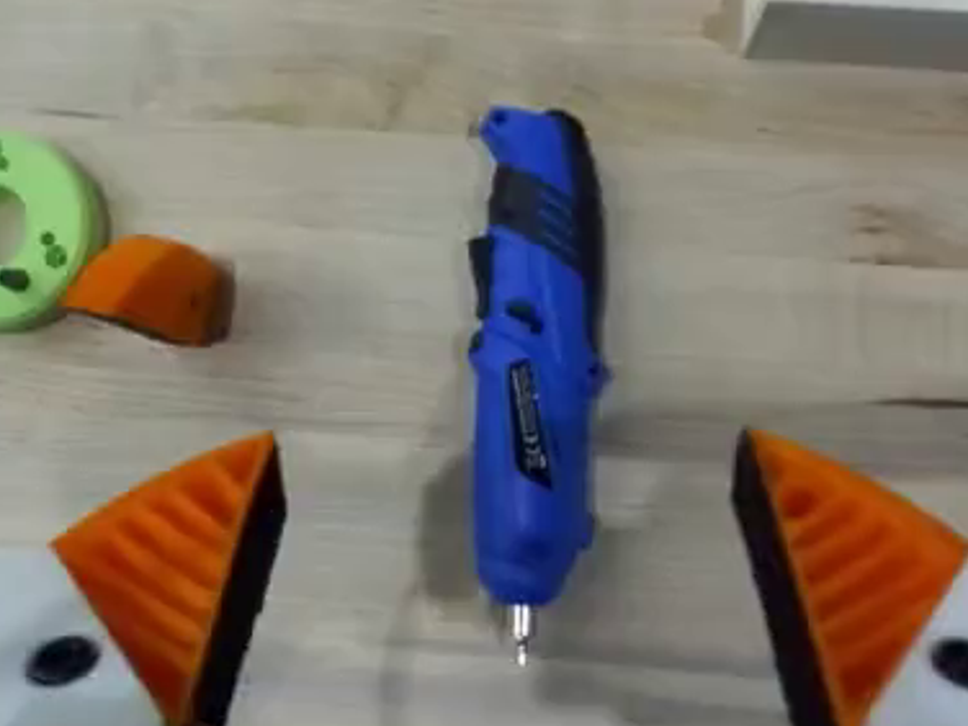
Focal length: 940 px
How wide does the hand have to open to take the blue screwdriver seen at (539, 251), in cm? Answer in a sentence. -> It's about 5.2 cm across.
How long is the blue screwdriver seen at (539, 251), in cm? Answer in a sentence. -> It's about 20.0 cm long.
